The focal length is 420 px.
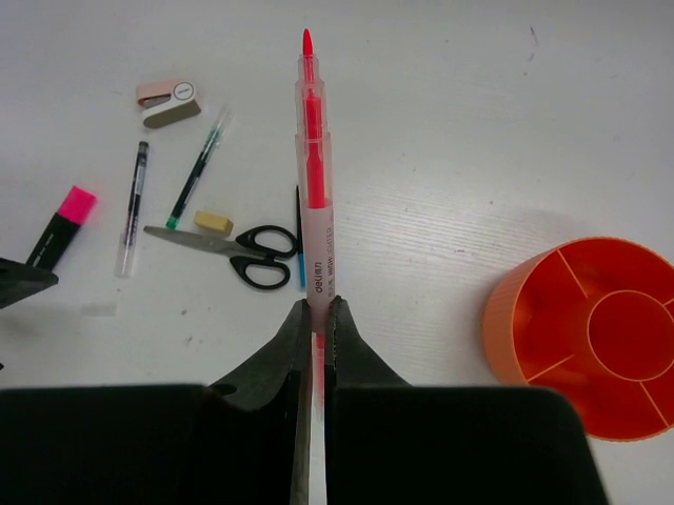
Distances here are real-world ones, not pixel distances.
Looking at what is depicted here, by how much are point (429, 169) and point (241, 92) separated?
217 mm

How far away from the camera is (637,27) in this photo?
45.7cm

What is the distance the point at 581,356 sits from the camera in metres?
0.290

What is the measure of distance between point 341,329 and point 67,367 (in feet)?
1.295

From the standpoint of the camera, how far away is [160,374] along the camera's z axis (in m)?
0.393

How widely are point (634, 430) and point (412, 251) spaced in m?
0.224

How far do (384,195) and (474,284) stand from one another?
0.125 meters

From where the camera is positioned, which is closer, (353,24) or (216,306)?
(216,306)

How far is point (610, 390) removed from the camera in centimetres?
32.9

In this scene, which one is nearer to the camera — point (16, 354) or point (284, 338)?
point (284, 338)

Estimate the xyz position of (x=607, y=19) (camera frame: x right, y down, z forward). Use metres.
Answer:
(0.300, -0.264, 0.459)

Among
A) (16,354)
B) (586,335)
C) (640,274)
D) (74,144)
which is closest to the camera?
(586,335)

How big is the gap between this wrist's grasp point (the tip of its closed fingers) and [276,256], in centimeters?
26.6

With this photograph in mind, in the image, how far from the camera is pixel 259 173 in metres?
0.429

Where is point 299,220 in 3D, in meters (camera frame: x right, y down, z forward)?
(-0.039, -0.035, 0.418)

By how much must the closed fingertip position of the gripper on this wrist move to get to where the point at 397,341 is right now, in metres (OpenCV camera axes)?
(0.061, 0.063, 0.248)

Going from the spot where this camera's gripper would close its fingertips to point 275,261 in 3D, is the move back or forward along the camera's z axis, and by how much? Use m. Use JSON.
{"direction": "forward", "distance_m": 0.262}

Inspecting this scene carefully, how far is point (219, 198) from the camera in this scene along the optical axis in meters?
0.424

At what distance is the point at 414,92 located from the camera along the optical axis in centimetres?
44.5

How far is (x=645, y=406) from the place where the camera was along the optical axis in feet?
0.983

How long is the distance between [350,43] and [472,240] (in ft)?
0.830

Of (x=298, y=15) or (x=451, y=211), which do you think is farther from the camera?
(x=298, y=15)

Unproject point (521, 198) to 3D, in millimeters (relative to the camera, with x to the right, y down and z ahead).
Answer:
(186, -58, 422)

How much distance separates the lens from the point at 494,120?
1.437 ft

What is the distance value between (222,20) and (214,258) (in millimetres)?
272

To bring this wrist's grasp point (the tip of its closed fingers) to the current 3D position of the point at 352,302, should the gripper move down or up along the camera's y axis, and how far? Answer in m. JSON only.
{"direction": "down", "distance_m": 0.026}

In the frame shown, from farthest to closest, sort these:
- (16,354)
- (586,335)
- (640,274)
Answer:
(16,354) > (640,274) > (586,335)
